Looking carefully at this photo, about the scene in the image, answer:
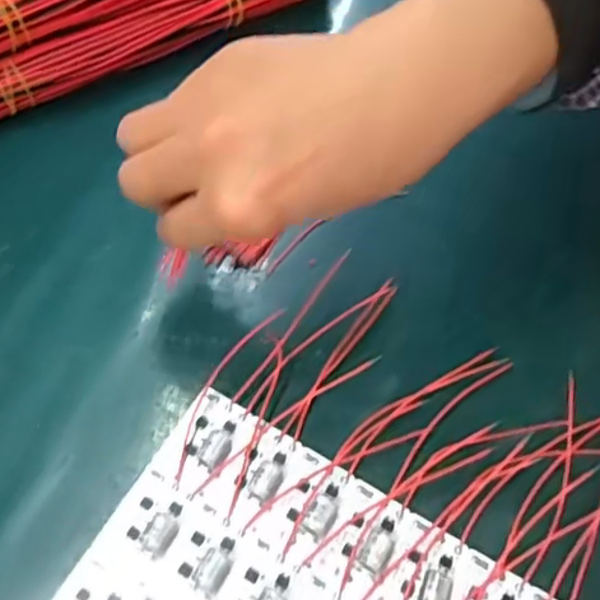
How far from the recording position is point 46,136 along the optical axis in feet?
1.327

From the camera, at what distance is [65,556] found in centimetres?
30.4

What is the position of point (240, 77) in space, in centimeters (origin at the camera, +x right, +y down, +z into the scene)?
(-2.1, -7.8, 24.7)

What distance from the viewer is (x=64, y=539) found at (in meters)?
0.305

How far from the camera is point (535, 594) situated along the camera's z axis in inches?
11.85

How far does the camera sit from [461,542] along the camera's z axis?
1.017 feet

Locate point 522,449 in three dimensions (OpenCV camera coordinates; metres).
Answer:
(0.095, 0.062, 0.330)

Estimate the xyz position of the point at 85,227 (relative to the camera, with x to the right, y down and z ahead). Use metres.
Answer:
(-0.114, -0.039, 0.379)

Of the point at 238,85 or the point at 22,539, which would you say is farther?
the point at 22,539

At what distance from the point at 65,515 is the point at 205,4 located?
0.298 metres

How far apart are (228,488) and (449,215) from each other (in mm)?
178

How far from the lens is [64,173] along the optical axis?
395 millimetres

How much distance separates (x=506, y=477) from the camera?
1.062 ft

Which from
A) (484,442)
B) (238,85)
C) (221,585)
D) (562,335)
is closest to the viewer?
(238,85)

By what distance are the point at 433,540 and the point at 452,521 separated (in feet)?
0.037

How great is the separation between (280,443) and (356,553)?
2.07 inches

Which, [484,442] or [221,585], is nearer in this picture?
[221,585]

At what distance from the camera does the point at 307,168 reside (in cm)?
24.5

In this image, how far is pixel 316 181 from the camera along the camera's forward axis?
0.247 m

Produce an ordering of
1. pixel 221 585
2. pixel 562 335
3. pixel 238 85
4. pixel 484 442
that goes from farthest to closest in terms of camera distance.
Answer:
pixel 562 335, pixel 484 442, pixel 221 585, pixel 238 85

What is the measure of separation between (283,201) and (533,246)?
18.6cm

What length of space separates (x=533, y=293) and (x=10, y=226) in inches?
10.64
